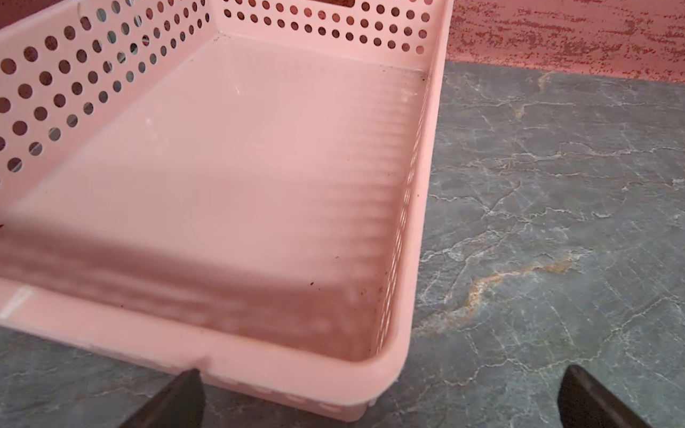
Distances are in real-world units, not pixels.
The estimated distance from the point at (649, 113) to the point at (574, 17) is 0.127 m.
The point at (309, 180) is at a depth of 0.260 m.
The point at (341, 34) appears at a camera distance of 0.358 m.
